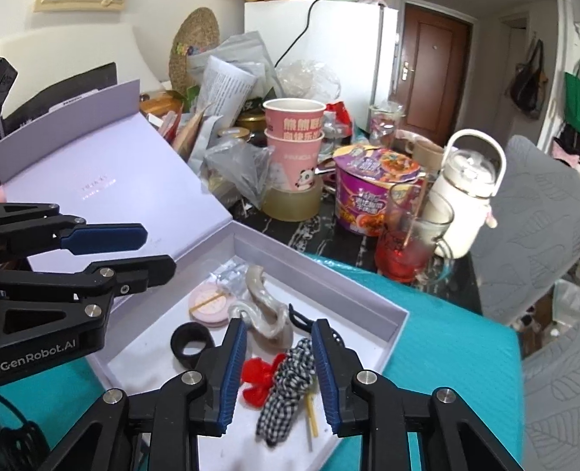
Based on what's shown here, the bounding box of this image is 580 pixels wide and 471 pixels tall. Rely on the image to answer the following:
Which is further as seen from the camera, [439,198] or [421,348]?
[439,198]

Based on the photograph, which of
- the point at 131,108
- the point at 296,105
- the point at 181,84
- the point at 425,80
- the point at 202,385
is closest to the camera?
the point at 202,385

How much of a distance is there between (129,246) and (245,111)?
0.406m

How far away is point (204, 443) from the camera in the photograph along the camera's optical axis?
16.6 cm

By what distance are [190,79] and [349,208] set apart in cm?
44.9

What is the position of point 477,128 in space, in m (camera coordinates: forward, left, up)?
(2.312, -2.124, 1.248)

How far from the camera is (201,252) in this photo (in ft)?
0.929

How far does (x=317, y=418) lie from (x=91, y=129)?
419mm

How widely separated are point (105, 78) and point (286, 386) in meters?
0.425

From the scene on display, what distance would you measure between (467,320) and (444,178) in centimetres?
19.5

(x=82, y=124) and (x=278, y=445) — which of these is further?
(x=82, y=124)

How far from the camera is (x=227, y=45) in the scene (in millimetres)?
416

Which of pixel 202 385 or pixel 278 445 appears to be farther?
pixel 278 445

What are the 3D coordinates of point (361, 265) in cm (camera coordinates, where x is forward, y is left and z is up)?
(35.7, -9.8, -4.0)

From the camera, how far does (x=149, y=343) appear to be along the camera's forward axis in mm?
235

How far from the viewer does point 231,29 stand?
73.7 centimetres

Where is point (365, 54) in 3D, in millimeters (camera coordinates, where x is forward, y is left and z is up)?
(680, -240, 574)

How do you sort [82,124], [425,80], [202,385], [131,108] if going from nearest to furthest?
[202,385] < [82,124] < [131,108] < [425,80]

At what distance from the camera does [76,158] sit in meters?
0.239

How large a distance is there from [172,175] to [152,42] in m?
0.500

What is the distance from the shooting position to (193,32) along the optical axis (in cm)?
44.0

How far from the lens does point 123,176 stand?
261 mm

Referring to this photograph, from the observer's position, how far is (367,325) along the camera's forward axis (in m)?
0.258
